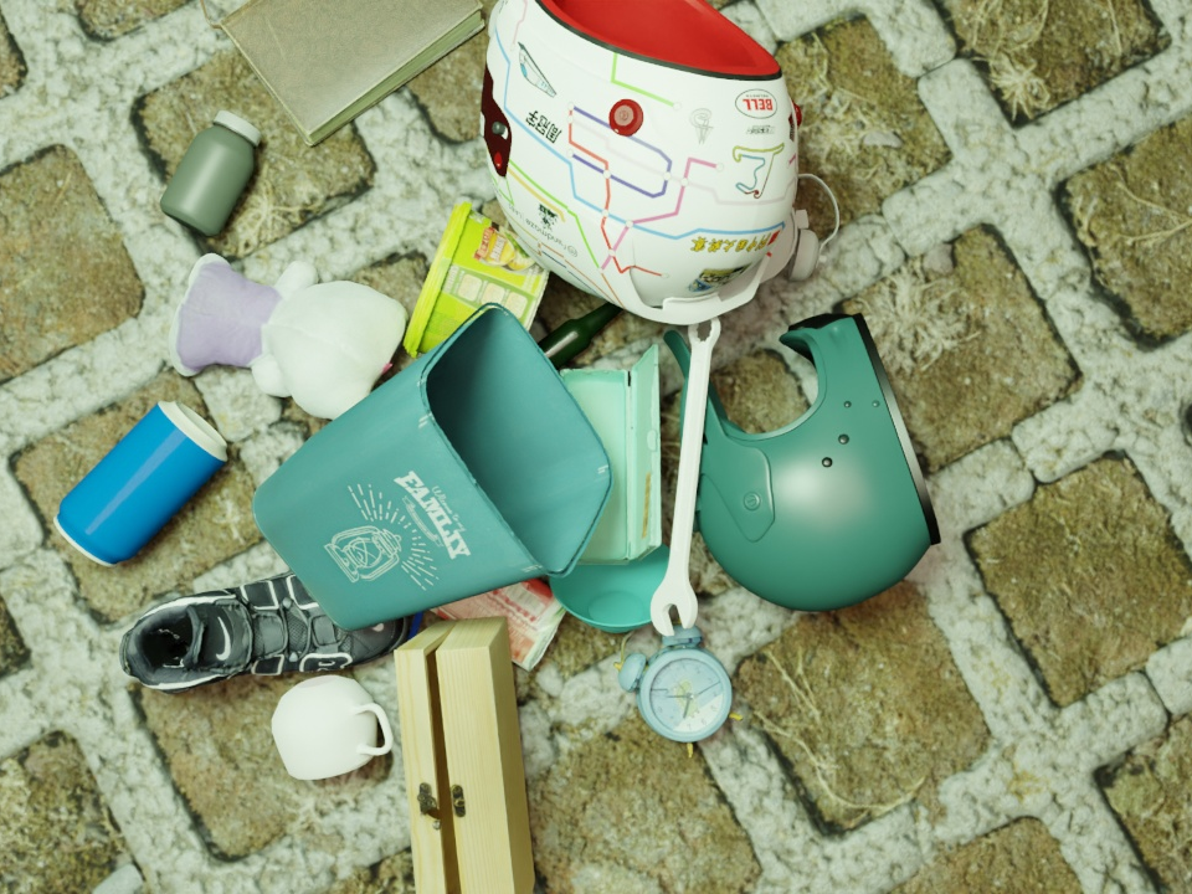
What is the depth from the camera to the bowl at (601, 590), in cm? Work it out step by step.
Edges: (549, 583), (668, 557)
Real span parallel to the image plane ~ 11.0 cm
Span in pixels = sqrt((668 - 549)**2 + (583 - 557)**2) = 122 px
Focal length ~ 1140 px
Distance = focal length * real span / span in pixels = 1140 * 11.0 / 122 = 102.8 cm
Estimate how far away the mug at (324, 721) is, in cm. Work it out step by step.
Edges: (275, 744), (383, 708)
Real span parallel to the image plane ~ 9.9 cm
Span in pixels = sqrt((383 - 275)**2 + (744 - 708)**2) = 114 px
Distance = focal length * real span / span in pixels = 1140 * 9.9 / 114 = 99.0 cm
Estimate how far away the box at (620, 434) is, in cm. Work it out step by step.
Edges: (611, 369), (630, 560)
Real span parallel to the image plane ~ 17.1 cm
Span in pixels = sqrt((630 - 611)**2 + (560 - 369)**2) = 192 px
Distance = focal length * real span / span in pixels = 1140 * 17.1 / 192 = 101.5 cm
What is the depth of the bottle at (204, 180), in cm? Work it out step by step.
Edges: (242, 118), (186, 225)
Real span parallel to the image plane ~ 11.2 cm
Span in pixels = sqrt((242 - 186)**2 + (225 - 118)**2) = 121 px
Distance = focal length * real span / span in pixels = 1140 * 11.2 / 121 = 105.5 cm
